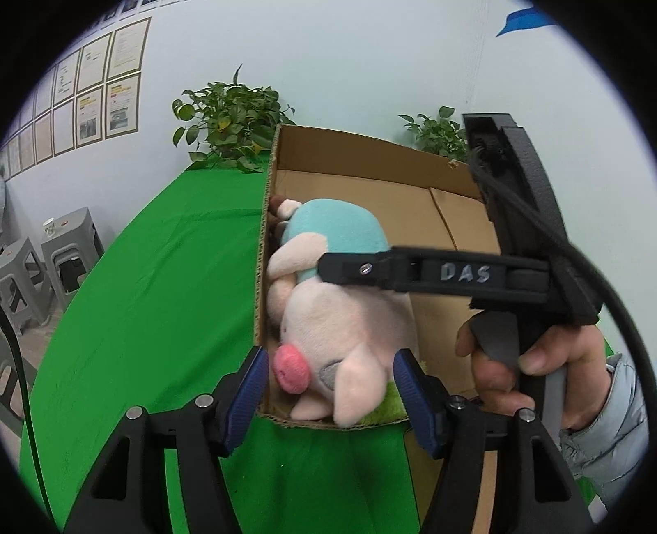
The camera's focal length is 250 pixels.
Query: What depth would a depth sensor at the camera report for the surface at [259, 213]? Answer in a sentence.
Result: In camera coordinates, the surface at [259, 213] has a depth of 428 mm.
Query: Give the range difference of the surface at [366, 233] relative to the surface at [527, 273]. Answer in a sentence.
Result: The extra depth of the surface at [366, 233] over the surface at [527, 273] is 98 mm.
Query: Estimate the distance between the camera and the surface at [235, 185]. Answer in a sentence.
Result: By my estimate, the surface at [235, 185] is 546 mm from the camera.
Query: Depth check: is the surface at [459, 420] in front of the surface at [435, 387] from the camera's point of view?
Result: Yes.
